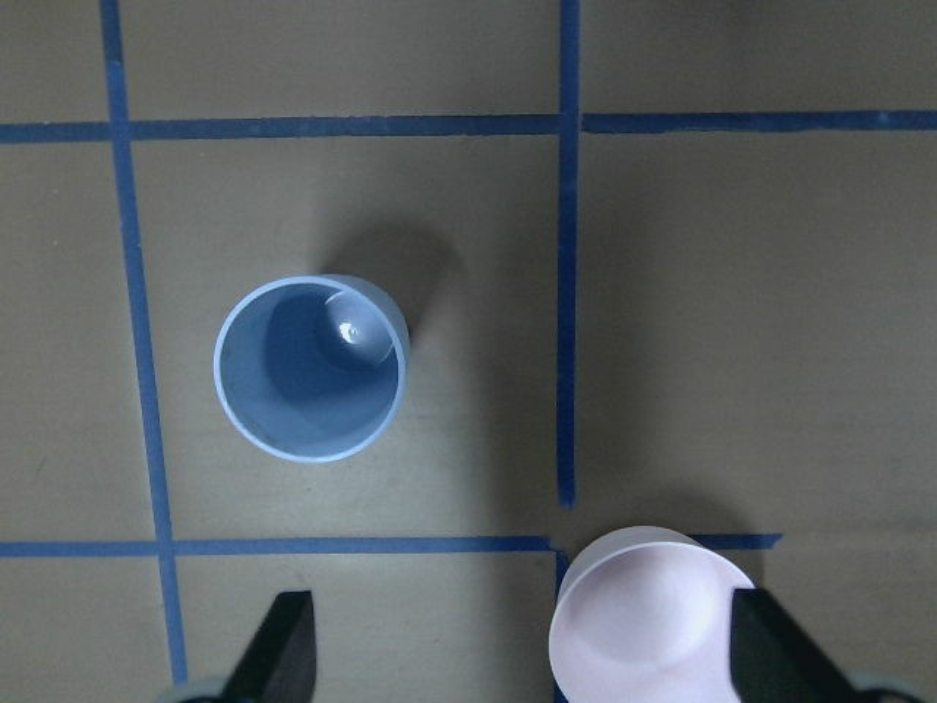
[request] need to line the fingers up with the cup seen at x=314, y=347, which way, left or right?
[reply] left
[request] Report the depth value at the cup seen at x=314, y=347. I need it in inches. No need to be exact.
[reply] 15 inches
